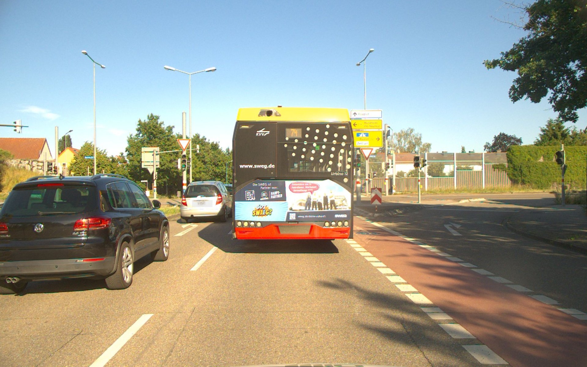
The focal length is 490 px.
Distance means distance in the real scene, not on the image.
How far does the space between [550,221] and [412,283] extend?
40.5 feet

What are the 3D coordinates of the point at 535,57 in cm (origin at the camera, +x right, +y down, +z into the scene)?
(613, -303, 1276)

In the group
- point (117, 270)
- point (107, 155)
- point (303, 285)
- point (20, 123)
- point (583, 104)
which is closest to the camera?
point (117, 270)

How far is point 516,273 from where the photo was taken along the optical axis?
8623mm

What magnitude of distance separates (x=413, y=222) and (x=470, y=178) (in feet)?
163

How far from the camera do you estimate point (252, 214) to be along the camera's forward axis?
10.1m

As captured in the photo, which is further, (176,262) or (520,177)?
(520,177)

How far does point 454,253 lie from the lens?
436 inches

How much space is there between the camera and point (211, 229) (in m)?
16.5

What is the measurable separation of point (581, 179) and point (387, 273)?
67181 mm

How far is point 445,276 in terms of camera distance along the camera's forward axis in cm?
828

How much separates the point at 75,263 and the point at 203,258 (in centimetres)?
393

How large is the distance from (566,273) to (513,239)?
5419 millimetres

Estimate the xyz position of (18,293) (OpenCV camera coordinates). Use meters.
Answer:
(-4.04, 1.55, 7.12)

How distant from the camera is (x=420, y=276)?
27.1 ft

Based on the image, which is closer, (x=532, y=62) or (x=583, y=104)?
(x=532, y=62)

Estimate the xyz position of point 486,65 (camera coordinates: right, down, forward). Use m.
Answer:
(5.53, -3.21, 14.51)

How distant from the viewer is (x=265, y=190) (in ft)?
32.8

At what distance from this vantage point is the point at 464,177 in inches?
2580

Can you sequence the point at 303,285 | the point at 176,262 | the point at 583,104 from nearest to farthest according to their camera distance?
the point at 303,285
the point at 176,262
the point at 583,104

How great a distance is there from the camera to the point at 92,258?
259 inches

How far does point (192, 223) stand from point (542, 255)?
12.5m

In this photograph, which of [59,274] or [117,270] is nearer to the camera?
[59,274]
